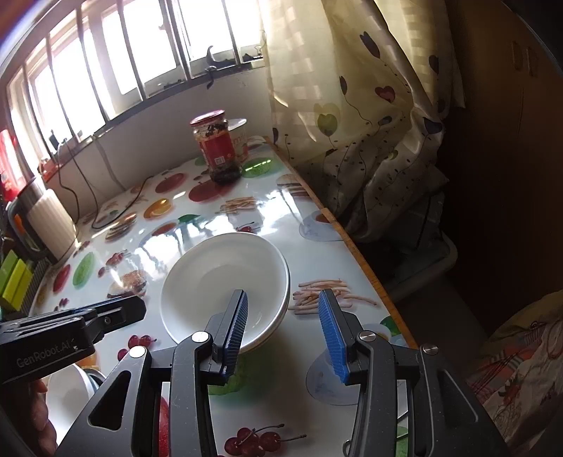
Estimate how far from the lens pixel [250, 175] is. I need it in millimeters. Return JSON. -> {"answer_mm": 401}
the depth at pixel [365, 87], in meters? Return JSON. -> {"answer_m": 0.389}
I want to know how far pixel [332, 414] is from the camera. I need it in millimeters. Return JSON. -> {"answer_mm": 123}
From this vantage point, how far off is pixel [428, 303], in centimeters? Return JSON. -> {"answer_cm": 68.1}
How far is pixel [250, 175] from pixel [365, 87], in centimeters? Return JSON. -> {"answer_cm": 34.9}
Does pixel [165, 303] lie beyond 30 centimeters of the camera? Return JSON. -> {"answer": false}
